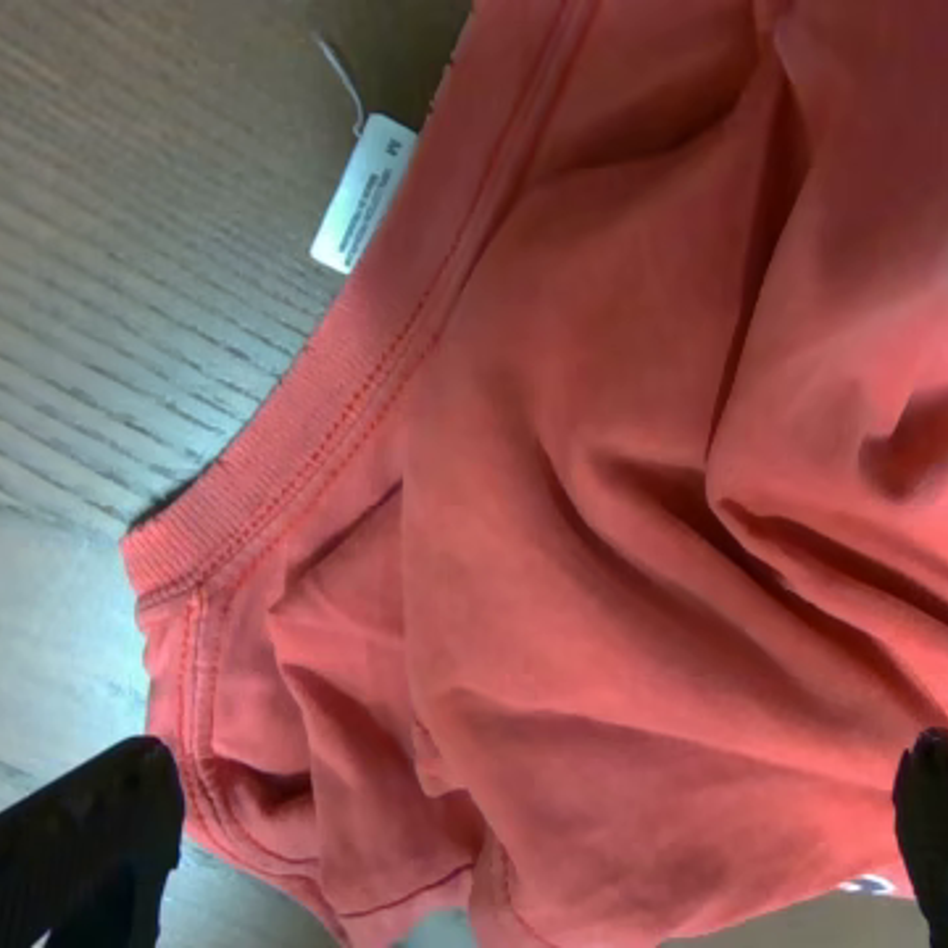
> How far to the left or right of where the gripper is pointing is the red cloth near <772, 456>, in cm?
right 4.9 centimeters
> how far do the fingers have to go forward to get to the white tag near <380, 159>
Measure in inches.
4.5 inches
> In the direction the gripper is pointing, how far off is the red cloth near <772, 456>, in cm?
9.2 centimeters
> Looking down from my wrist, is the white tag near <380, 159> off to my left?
yes
